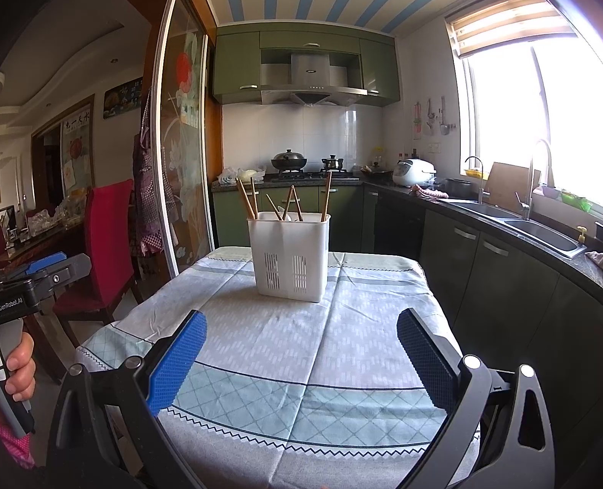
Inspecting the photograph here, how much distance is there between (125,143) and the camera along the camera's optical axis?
1.941 meters

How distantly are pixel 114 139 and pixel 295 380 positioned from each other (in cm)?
306.4

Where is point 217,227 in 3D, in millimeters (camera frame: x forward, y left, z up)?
(1865, 695, 139)

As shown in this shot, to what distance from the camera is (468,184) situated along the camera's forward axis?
1.212 metres

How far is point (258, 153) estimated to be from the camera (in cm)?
218.9

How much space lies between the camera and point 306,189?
1855mm

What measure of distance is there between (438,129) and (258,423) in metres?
2.059

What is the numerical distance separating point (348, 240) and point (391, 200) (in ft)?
2.247

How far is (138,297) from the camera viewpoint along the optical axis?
1205 mm

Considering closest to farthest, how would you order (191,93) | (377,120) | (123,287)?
1. (123,287)
2. (191,93)
3. (377,120)

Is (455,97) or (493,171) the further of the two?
(455,97)

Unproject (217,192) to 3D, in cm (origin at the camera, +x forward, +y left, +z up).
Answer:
(175.6, 66.8, 41.9)

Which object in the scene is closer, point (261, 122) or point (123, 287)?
point (123, 287)

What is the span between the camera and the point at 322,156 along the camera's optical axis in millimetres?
2278

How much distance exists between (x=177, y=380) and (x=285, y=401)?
20.4cm

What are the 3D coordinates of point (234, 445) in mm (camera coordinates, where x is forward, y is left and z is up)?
(166, 68, -204)

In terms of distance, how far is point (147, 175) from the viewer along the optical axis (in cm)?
104.1

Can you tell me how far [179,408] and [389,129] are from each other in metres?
2.610

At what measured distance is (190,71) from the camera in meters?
1.085

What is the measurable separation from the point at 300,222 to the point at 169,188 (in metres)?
0.931

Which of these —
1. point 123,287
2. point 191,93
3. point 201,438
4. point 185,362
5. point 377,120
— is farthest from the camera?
point 377,120

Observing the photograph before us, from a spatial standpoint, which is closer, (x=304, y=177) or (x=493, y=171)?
(x=493, y=171)

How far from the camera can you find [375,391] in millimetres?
236
